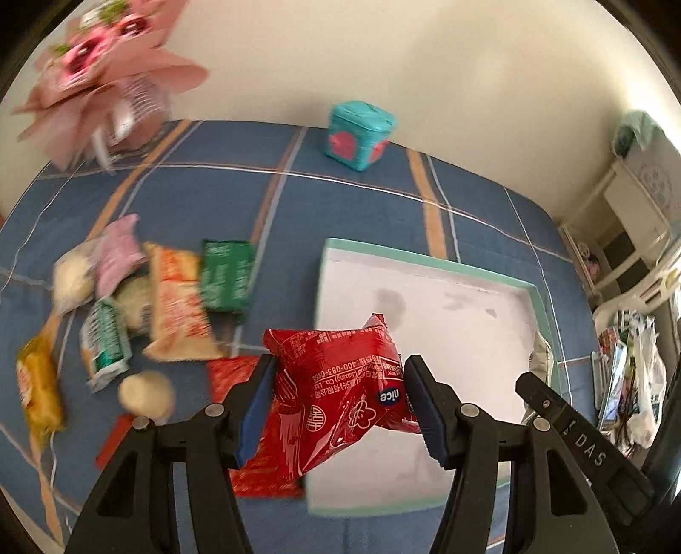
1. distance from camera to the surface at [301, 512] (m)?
0.15
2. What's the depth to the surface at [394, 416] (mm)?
95
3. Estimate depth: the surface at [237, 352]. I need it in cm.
20
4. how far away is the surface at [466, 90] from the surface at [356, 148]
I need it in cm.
25
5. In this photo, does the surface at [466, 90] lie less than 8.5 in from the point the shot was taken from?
No.
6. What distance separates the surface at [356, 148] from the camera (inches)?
13
